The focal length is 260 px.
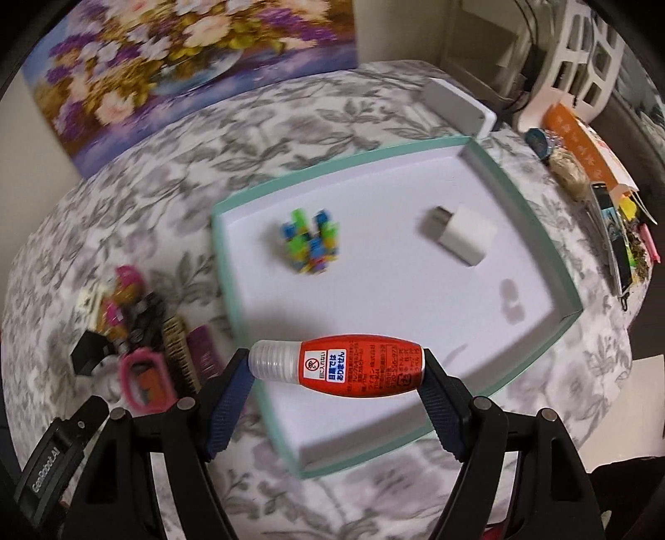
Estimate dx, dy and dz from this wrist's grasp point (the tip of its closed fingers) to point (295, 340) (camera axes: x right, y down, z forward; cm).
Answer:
(-2.9, 0.6, 6.2)

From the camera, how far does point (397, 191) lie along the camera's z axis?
234 millimetres

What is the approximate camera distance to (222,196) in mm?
243

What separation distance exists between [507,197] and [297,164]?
23.4 centimetres

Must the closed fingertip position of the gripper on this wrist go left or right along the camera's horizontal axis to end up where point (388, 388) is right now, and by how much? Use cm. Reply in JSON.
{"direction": "right", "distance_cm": 2.2}

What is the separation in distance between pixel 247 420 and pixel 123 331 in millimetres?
148

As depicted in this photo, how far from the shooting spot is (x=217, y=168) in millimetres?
261

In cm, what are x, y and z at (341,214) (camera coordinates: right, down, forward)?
(0.9, -6.5, 22.6)

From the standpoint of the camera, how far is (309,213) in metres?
0.228

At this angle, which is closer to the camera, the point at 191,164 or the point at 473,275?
the point at 473,275

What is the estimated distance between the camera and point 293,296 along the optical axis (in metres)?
0.203

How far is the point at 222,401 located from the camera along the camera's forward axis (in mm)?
76

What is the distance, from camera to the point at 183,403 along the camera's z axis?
6.9 cm

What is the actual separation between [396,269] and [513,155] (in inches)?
10.79

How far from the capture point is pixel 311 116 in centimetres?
28.4

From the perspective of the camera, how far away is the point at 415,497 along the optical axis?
0.142 m

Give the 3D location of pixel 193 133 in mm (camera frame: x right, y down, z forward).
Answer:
(-208, -229, 294)

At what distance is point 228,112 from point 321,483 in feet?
1.552

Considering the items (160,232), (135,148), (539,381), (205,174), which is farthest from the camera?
(135,148)

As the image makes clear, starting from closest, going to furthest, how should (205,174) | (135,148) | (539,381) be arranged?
1. (539,381)
2. (205,174)
3. (135,148)

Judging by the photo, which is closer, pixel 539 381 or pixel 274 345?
pixel 274 345

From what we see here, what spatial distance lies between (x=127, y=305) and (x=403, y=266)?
262 mm

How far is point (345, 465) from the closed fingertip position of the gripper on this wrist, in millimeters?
83

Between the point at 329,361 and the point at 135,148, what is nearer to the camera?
the point at 329,361

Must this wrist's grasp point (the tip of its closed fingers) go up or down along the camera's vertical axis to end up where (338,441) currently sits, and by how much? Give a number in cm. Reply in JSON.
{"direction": "down", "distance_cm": 7.9}

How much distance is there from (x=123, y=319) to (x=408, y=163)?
0.331 metres

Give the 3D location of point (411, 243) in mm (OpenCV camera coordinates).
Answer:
(70, -37, 214)
